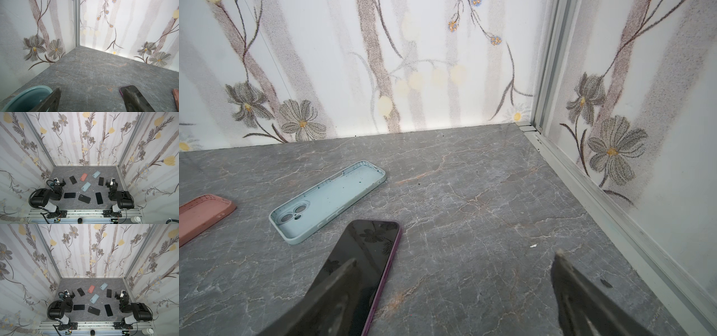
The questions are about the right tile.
Q: Work out how far left or right the blue case located at x=330, y=200 is from the claw. (in cm)
A: Estimate: 18.6 cm to the left.
Q: Forward distance along the approach axis, fingertips to the blue case located at x=330, y=200? (in cm)
A: 17.2 cm forward.
